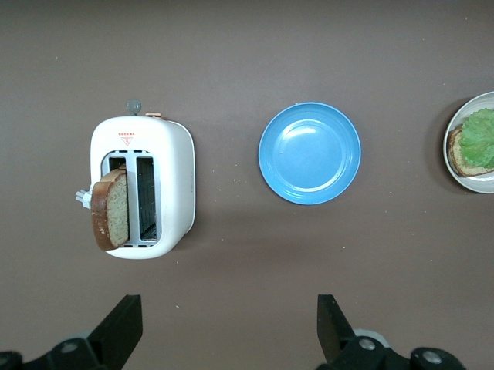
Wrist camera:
Determine if the slice at (109, 200) is positioned left of the end effector. Answer: yes
Determine if the toaster is positioned left of the end effector. Answer: yes
Gripper vs the toaster in the camera picture: move up or move down to point straight at it? Answer: To line up on the toaster, the camera view shows the gripper should go up.
How much higher or lower than the tool line is the slice at (109, 200), as seen by the wrist camera? Answer: The TCP, moving up or down in the tool frame to center on the slice at (109, 200), needs to go 27mm up.
